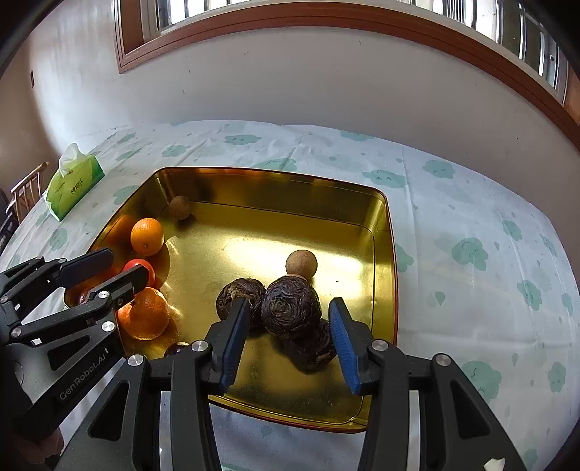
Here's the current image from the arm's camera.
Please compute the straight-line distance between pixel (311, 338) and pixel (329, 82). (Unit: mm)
About 509 mm, straight-line.
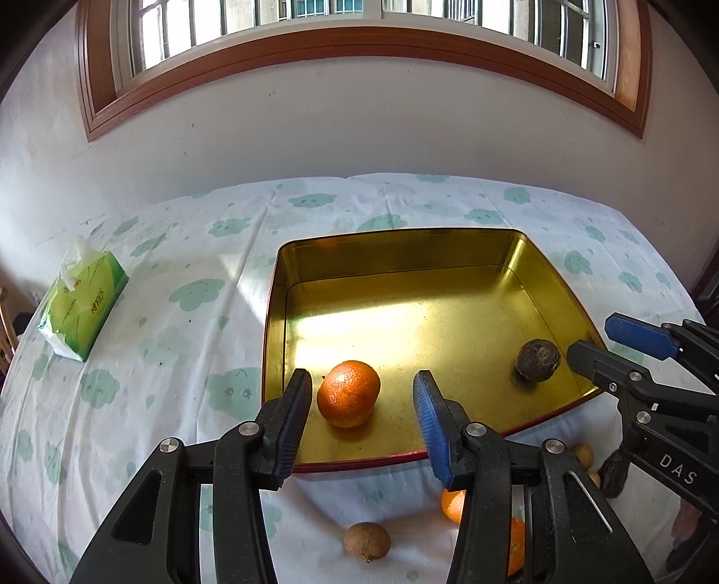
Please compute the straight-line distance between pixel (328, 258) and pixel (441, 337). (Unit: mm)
About 120 mm, straight-line.
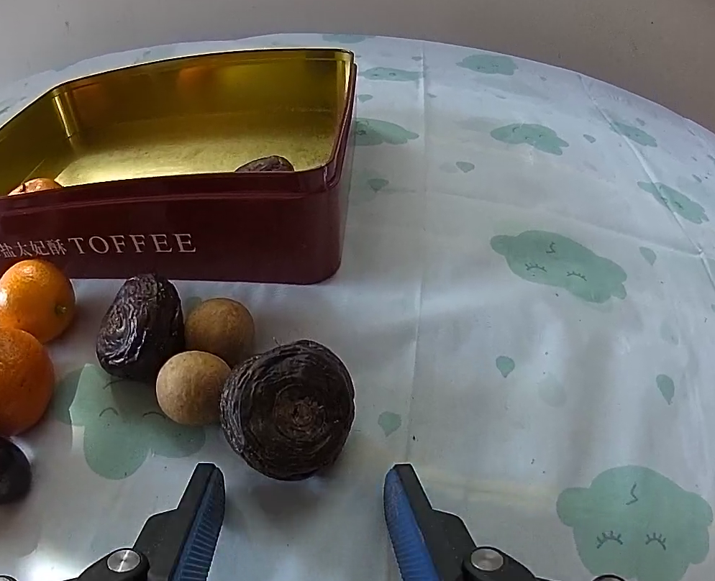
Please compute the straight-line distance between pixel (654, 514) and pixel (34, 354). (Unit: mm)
About 228 mm, straight-line.
